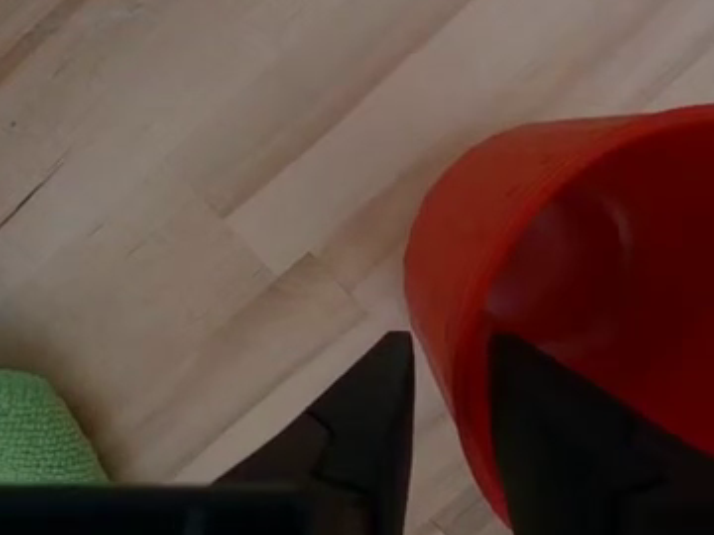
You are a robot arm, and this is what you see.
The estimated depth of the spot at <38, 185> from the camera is 179 millimetres.
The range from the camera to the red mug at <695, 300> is 149 millimetres.
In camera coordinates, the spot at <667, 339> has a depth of 155 millimetres.
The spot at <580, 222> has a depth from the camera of 177 millimetres.
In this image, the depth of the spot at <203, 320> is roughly 189 millimetres.
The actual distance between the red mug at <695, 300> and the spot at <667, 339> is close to 13 millimetres.
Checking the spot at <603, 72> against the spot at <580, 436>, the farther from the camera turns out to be the spot at <603, 72>.
